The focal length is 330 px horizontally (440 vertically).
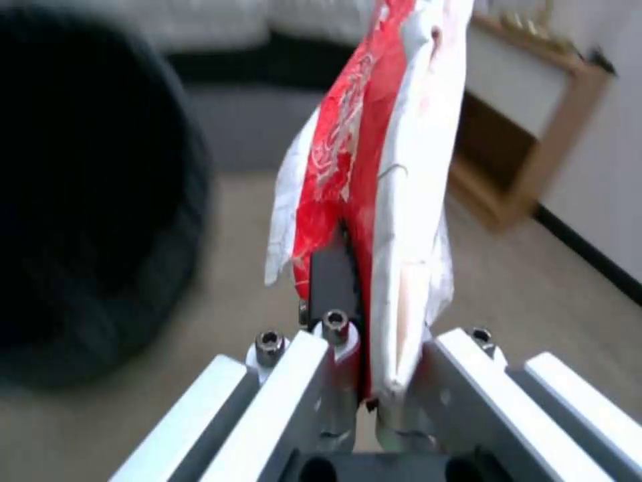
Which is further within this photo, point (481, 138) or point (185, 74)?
point (481, 138)

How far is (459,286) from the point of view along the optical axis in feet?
2.920

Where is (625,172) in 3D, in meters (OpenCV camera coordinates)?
(1.008, -0.173, 1.072)

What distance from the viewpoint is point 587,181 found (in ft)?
3.776

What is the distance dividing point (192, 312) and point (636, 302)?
1388mm

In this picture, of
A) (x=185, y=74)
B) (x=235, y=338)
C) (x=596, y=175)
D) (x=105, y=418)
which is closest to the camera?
(x=105, y=418)

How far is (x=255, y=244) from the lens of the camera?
77.8cm

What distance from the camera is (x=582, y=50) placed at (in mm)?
1115

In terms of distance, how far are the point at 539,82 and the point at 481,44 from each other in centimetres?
20.5

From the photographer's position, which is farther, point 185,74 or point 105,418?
point 185,74

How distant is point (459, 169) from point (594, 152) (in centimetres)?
44.4

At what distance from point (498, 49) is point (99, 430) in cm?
121.9

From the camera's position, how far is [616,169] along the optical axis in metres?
1.086

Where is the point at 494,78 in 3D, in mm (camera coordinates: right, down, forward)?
(552, -391, 1031)

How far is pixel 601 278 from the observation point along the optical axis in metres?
1.139

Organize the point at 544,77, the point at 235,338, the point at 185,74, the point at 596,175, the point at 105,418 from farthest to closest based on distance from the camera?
the point at 596,175 > the point at 544,77 > the point at 185,74 > the point at 235,338 > the point at 105,418

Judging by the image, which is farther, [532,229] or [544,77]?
[532,229]

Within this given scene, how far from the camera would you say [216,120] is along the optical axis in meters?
0.851

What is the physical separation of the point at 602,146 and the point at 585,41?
0.275 metres

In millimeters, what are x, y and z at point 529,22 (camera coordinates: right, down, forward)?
(639, -505, 989)

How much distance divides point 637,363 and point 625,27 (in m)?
0.778

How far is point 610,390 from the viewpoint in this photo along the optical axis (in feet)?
2.641

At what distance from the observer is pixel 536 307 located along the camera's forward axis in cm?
93.1
